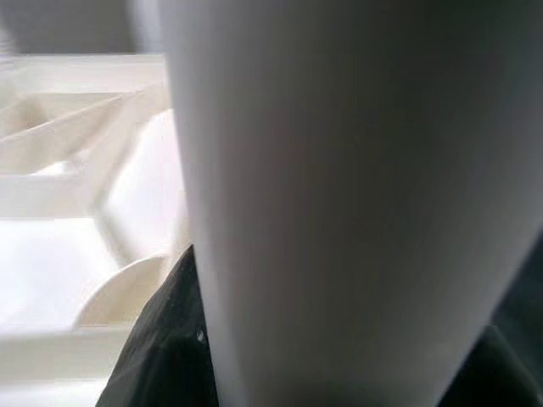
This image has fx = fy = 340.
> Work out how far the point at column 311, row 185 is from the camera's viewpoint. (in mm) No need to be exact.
54
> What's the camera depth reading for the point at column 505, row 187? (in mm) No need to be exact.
69
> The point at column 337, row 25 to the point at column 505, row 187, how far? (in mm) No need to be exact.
49
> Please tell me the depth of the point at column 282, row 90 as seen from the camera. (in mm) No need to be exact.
52
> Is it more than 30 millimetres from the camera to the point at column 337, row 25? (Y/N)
Y
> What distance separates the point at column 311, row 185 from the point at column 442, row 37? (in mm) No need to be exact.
27
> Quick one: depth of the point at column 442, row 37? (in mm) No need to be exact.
46
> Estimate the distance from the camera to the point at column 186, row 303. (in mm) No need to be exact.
65
